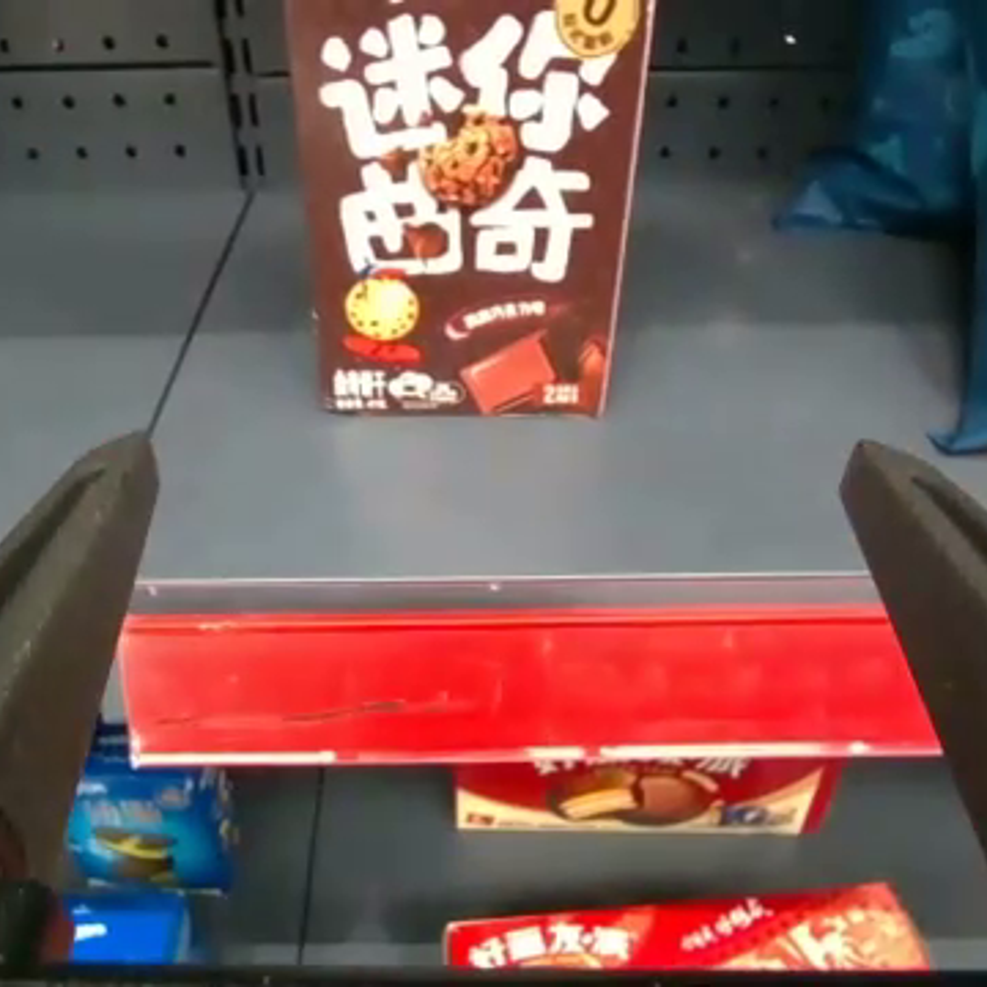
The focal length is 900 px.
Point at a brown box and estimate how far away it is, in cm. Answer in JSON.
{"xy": [467, 97], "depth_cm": 22.3}
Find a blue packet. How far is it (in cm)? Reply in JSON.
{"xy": [889, 182], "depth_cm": 35.3}
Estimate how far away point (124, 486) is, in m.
0.11
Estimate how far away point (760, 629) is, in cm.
22.0
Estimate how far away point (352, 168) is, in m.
0.24
